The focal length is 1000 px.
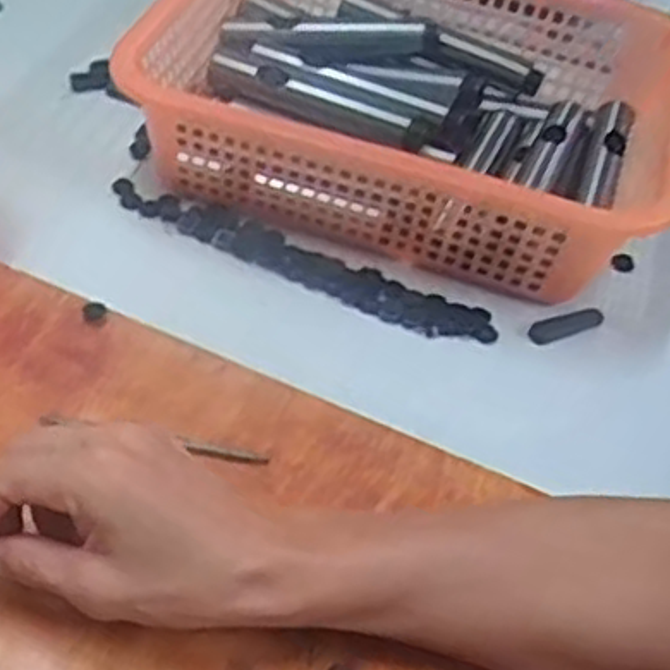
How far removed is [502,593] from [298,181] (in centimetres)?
30.4

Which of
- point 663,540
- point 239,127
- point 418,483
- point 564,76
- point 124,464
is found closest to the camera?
point 124,464

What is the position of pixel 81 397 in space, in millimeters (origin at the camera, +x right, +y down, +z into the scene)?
(-133, 33, 515)

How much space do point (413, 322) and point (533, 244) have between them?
0.08 metres

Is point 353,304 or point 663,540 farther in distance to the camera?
point 353,304

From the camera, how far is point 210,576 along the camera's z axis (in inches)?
15.51

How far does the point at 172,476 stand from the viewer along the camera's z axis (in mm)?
402

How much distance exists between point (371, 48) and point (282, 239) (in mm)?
160

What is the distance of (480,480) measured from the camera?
0.53 meters

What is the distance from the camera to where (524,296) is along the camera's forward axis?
25.14 inches

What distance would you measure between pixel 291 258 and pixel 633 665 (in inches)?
12.37

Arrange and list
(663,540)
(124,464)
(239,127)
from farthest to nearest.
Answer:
1. (239,127)
2. (663,540)
3. (124,464)

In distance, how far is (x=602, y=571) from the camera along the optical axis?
42.8 centimetres

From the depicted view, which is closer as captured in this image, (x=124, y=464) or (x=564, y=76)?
(x=124, y=464)

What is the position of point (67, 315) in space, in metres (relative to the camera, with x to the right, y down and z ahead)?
(-0.150, -0.011, 0.553)

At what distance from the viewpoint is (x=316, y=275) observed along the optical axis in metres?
0.62

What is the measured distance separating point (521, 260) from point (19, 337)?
29.6 centimetres

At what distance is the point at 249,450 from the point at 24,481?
0.15 metres

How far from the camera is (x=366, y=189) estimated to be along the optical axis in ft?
2.02

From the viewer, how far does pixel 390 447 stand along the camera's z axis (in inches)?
20.72

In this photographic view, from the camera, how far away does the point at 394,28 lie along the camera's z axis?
72.1 cm

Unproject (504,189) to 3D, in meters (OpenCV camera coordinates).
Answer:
(0.090, -0.077, 0.572)
